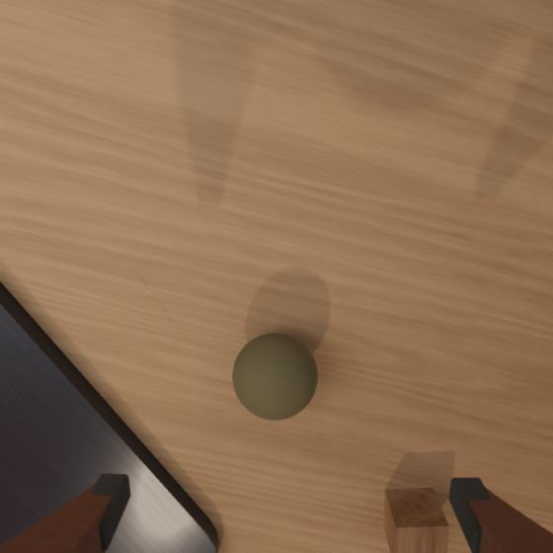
If I'm looking through this camera, how far away is the spot at pixel x=500, y=411? Use centimetres.
About 24.3 cm

If I'm looking through this camera, how far away is the spot at pixel x=550, y=84? Use centimetres.
About 19.5 cm

If I'm looking through this camera, how far away is the block at x=415, y=521? Use centimetres.
About 23.7 cm

If I'm looking through this camera, how far away is the ball at x=275, y=376? Use centimetres.
About 19.6 cm

If I'm looking through this camera, how far away is the spot at pixel x=516, y=159? Use centimetres.
About 20.5 cm

If I'm looking through this camera, how far away is the spot at pixel x=375, y=63? Use centimetres.
About 19.3 cm

